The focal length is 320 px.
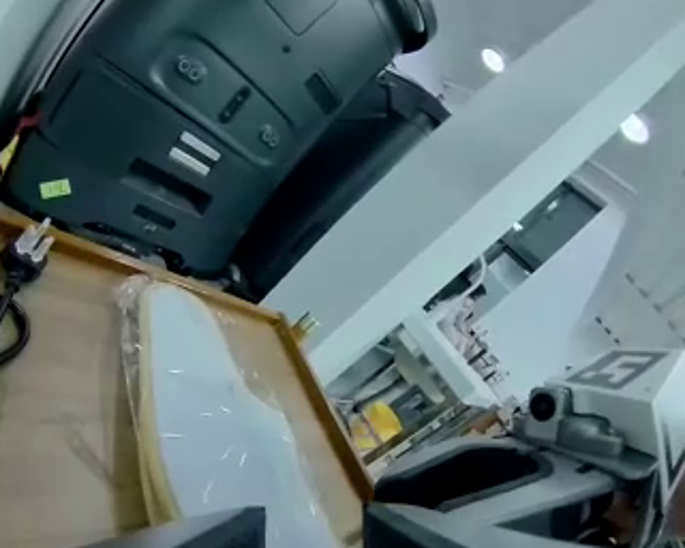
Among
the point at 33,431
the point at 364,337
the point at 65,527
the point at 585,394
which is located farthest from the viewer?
the point at 364,337

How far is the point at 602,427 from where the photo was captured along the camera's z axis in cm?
14.0

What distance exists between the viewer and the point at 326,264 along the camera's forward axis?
32.34 inches

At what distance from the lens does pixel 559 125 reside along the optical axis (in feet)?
2.141

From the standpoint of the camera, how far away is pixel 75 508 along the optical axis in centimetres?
9.9

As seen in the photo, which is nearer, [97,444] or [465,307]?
[97,444]

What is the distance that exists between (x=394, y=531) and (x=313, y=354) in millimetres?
698

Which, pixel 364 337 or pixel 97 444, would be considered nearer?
pixel 97 444

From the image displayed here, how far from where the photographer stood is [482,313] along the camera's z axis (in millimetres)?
5350

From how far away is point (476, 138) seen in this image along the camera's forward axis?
2.446ft

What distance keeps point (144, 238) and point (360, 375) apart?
1.144 meters

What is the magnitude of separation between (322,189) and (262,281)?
0.368 meters

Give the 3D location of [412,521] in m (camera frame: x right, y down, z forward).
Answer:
(0.020, 0.065, 0.069)

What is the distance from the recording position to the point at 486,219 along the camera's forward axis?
74.2cm

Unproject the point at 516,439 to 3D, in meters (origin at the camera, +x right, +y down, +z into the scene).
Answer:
(0.116, 0.101, 0.176)

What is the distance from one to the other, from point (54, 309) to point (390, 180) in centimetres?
76.0

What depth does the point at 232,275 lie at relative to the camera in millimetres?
1088

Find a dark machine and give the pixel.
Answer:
[217, 54]
